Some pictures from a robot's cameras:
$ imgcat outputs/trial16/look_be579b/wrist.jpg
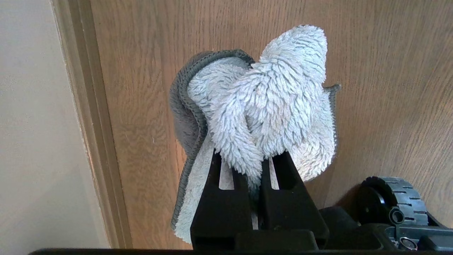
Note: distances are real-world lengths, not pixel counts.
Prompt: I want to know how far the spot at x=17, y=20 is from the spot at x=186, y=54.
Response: About 22.8 cm

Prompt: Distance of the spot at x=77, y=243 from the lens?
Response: About 44.0 cm

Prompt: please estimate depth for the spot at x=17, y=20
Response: About 27.5 cm

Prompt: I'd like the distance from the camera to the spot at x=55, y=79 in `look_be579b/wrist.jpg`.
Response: About 33.8 cm

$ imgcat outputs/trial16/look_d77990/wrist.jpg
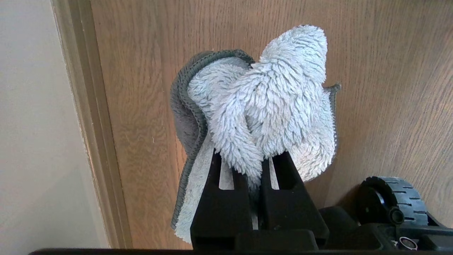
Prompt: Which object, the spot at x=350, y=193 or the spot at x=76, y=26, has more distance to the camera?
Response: The spot at x=350, y=193

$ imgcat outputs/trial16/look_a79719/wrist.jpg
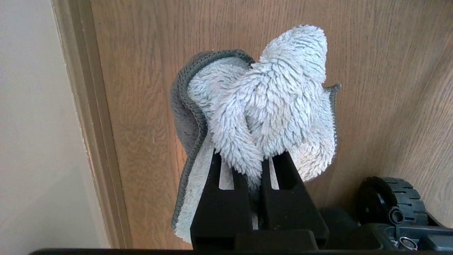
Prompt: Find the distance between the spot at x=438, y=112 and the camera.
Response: About 45.9 cm

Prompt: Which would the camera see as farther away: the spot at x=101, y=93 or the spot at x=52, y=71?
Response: The spot at x=101, y=93

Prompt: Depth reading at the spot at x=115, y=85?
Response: About 44.1 cm

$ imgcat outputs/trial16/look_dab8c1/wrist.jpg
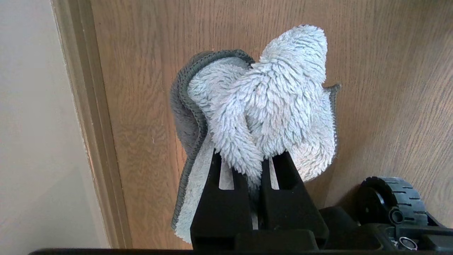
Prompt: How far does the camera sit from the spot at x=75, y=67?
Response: About 36.5 cm

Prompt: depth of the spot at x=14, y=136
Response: About 28.2 cm

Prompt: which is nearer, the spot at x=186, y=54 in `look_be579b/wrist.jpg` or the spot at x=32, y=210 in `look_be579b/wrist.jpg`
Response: The spot at x=32, y=210 in `look_be579b/wrist.jpg`

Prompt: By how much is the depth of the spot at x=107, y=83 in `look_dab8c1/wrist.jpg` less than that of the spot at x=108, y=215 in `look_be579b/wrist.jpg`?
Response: 7.7 cm

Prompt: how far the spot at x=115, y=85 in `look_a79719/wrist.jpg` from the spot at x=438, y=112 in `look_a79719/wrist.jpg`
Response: About 63.7 cm

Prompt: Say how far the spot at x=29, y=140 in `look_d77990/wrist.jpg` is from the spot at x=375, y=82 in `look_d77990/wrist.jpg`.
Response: About 57.0 cm

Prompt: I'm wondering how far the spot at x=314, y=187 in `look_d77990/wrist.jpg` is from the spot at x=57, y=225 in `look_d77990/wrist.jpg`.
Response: About 51.2 cm

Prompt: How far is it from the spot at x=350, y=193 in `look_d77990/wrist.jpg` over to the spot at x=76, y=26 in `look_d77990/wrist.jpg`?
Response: About 64.3 cm

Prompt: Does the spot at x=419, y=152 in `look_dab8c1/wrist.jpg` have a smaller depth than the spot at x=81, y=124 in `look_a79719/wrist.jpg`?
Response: No

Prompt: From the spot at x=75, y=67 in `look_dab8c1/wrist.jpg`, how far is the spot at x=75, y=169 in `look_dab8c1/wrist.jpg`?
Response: About 17.4 cm

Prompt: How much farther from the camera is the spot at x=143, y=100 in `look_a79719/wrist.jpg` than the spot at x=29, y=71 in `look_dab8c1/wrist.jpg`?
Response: 16.0 cm

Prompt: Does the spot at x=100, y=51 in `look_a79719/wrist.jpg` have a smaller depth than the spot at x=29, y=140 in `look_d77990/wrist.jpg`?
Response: No

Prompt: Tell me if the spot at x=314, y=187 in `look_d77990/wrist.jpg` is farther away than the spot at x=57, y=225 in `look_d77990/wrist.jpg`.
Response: Yes

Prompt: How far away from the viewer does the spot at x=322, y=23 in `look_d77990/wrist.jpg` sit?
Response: About 39.6 cm

